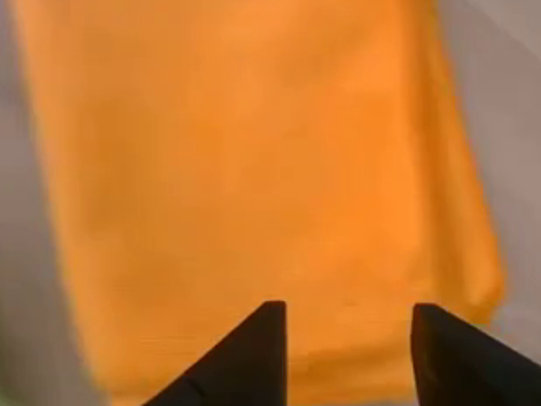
<question>If I'm looking through this camera, how far away is the spot at column 361, row 2?
Options: 10 centimetres | 21 centimetres | 14 centimetres</question>
<answer>21 centimetres</answer>
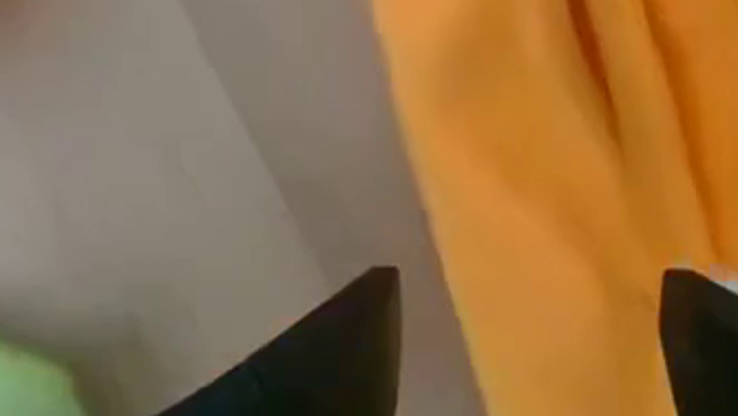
<question>If I'm looking through this camera, how far away is the spot at column 239, row 410?
Options: 3 centimetres | 2 centimetres | 7 centimetres | 14 centimetres</question>
<answer>7 centimetres</answer>
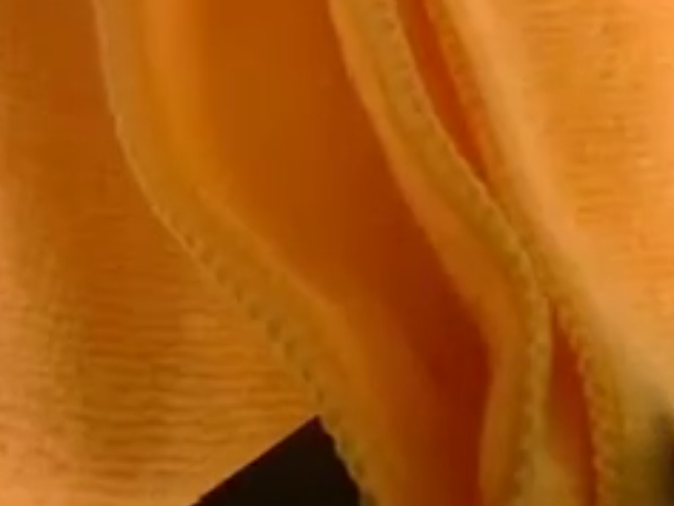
<question>If I'm looking through this camera, how far away is the spot at column 27, row 58?
Options: 25 centimetres | 12 centimetres | 6 centimetres</question>
<answer>12 centimetres</answer>
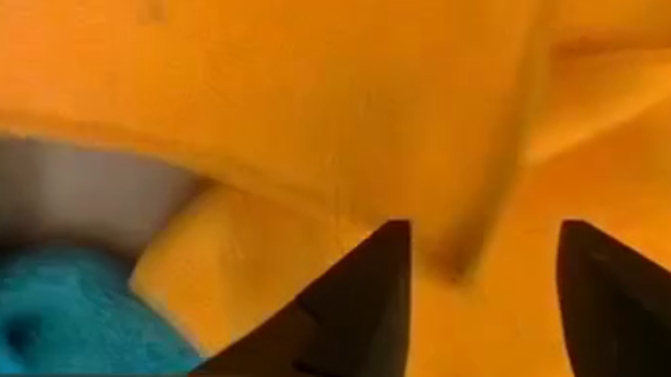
<question>If I'm looking through this camera, how far away is the spot at column 488, row 362?
Options: 9 centimetres | 18 centimetres</question>
<answer>18 centimetres</answer>
